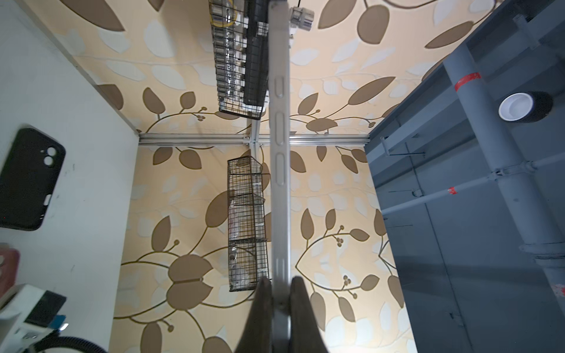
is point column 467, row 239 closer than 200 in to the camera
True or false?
True
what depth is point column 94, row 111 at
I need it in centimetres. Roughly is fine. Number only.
48
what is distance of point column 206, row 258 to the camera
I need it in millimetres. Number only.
668
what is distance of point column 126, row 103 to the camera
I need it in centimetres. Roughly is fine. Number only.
59
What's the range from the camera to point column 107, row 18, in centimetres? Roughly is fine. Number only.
39
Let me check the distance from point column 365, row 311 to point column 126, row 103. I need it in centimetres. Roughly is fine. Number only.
100
